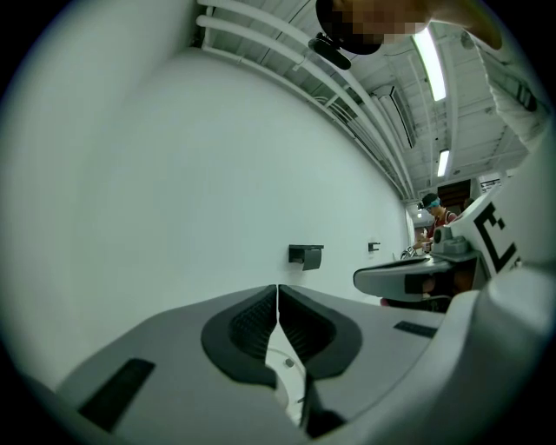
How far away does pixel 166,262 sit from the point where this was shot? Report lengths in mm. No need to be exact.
404 millimetres
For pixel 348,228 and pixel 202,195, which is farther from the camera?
Pixel 348,228
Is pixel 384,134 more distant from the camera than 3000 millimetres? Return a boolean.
False
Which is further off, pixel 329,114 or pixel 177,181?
Pixel 329,114
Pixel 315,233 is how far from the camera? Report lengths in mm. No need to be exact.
837 millimetres
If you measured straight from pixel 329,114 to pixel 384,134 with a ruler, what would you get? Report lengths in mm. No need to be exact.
957 millimetres
